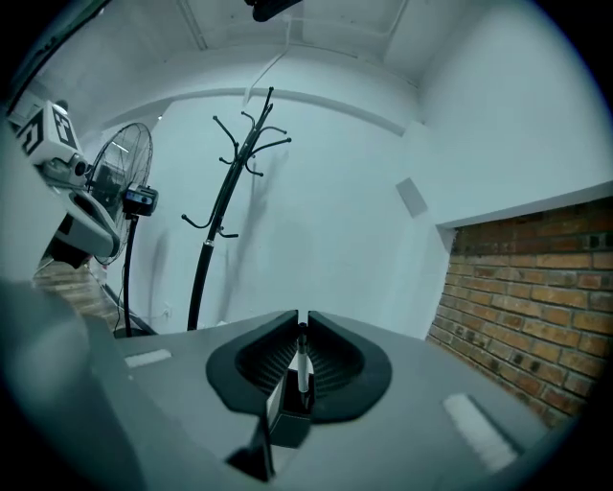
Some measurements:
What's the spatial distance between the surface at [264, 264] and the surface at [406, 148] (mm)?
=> about 1181 millimetres
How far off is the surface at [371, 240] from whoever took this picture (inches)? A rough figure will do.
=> about 31 inches
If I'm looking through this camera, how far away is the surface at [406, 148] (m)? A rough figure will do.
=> about 0.77 metres
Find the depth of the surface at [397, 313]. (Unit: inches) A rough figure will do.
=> about 26 inches
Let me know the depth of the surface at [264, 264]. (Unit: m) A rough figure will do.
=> about 0.76 metres
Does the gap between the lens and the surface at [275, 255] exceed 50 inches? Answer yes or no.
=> no
